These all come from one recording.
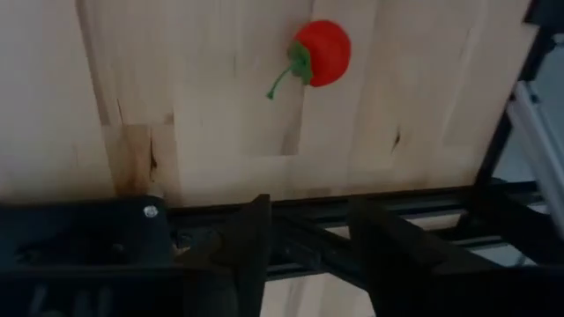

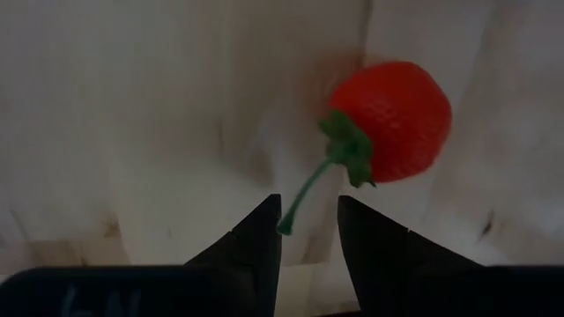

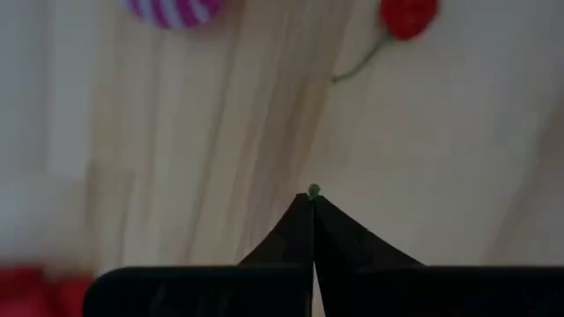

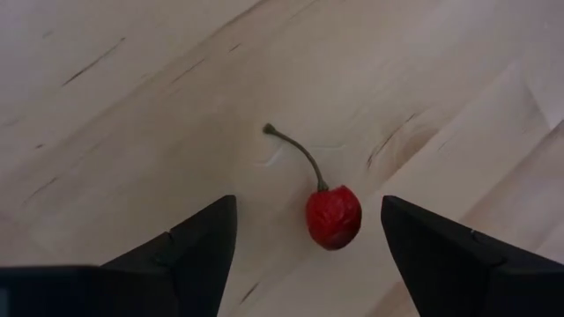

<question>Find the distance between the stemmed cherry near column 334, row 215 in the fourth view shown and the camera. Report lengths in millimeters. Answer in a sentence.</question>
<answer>Its depth is about 98 mm.</answer>
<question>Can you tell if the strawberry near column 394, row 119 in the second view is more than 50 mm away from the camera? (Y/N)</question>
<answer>Y.</answer>
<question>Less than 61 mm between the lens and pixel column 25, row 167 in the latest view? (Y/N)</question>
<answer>N.</answer>
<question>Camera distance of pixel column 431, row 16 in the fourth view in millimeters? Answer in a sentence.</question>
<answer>Its depth is about 125 mm.</answer>
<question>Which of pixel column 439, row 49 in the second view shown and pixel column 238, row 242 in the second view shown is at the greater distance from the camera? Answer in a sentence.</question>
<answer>My answer is pixel column 439, row 49 in the second view shown.</answer>
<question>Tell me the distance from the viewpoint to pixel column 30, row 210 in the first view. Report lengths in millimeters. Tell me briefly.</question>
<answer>Looks like 177 mm.</answer>
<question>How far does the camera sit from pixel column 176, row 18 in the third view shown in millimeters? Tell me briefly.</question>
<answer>115 mm, roughly.</answer>
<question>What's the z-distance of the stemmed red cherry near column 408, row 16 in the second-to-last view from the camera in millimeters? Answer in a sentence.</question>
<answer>I'd estimate 128 mm.</answer>
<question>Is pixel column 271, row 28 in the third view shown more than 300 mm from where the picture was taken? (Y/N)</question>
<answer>N.</answer>
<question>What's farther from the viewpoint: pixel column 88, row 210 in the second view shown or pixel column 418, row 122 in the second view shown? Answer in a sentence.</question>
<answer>Pixel column 88, row 210 in the second view shown sits farther back.</answer>
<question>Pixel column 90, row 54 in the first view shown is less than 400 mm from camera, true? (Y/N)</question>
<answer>Y.</answer>
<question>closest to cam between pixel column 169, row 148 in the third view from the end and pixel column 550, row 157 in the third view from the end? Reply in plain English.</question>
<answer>Pixel column 169, row 148 in the third view from the end, I think.</answer>
